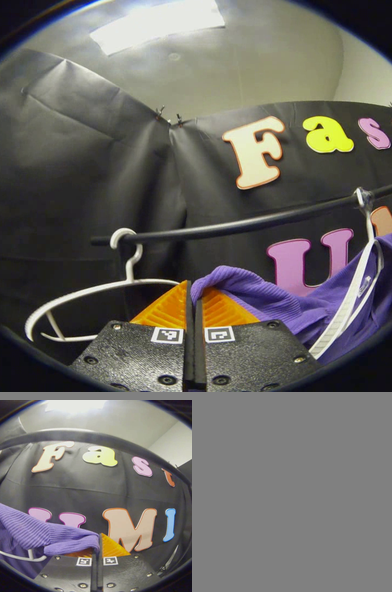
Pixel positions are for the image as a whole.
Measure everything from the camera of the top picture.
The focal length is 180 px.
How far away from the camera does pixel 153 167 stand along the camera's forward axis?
0.58 meters

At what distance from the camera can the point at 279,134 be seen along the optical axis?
623 millimetres

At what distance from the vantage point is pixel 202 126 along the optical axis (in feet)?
2.65

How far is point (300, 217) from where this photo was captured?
185 millimetres

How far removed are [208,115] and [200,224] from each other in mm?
642

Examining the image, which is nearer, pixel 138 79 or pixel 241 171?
pixel 241 171

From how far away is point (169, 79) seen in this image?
1.33 m

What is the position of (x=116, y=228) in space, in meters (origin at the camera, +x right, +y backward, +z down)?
(-0.185, -0.369, 0.085)

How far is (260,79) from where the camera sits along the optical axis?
1.26m

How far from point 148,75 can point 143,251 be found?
1751 mm

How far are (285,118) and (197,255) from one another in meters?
0.76

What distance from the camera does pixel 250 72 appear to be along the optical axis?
121.7 cm

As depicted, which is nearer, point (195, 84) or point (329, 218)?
point (329, 218)

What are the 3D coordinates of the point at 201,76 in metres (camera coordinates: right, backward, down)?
(0.056, -1.306, -1.307)

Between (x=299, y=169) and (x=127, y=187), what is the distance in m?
0.59

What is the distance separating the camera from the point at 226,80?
1.33 meters

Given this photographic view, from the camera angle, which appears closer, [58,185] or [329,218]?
[58,185]

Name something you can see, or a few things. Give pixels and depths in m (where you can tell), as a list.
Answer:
- empty white hanger (101,294)
- black rail (259,220): 0.193 m
- purple garment (281,308)
